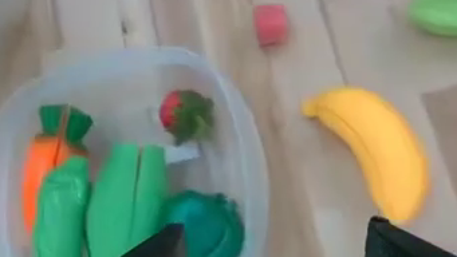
[INFO] jaw tips to the tupperware at pixel (14, 161) forward along the tool axis (inches): 7
[INFO] left or right from the fingertips to the tupperware at pixel (14, 161): left
